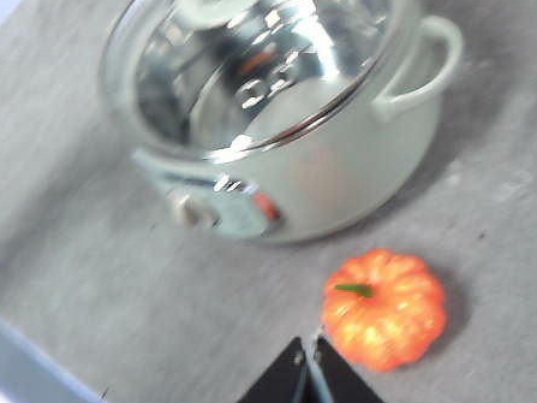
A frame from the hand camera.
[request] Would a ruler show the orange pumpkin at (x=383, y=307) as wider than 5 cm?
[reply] Yes.
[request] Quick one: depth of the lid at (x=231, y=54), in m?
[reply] 0.507 m.
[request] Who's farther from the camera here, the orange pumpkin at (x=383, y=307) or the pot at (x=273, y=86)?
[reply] The pot.
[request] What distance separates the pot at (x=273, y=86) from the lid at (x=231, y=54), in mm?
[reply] 48 mm.
